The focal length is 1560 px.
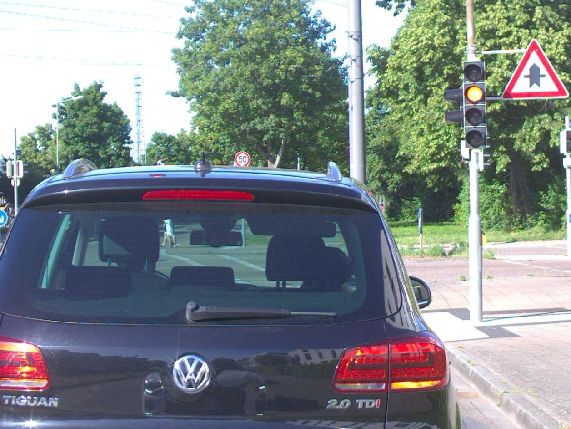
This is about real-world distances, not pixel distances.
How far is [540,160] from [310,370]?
49745 millimetres

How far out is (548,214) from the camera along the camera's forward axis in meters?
52.1

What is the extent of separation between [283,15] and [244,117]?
4.82 m

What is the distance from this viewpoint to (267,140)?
6912 cm

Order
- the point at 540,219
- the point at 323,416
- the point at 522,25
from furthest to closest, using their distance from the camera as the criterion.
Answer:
the point at 540,219 → the point at 522,25 → the point at 323,416

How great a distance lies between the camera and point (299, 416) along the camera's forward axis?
466cm

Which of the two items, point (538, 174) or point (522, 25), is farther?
point (538, 174)

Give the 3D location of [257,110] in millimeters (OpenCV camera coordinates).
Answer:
(-1242, -4484, 67825)

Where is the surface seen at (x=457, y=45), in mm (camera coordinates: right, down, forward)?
(5380, -5237, 48723)

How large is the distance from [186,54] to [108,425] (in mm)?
66091

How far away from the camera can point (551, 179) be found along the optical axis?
2081 inches

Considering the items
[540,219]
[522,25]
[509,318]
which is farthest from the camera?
[540,219]

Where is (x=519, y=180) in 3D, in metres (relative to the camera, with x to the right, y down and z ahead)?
(8.87, -1.28, 58.88)

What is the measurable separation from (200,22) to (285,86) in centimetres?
465

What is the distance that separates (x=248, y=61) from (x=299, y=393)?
2444 inches

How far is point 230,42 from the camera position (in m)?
71.3

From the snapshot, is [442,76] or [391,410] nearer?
[391,410]

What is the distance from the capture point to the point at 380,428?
184 inches

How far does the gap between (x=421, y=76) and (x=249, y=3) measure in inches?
738

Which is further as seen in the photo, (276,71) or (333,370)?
(276,71)

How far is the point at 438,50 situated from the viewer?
160 ft

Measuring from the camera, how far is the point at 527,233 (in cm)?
5023

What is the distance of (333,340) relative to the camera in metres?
4.70
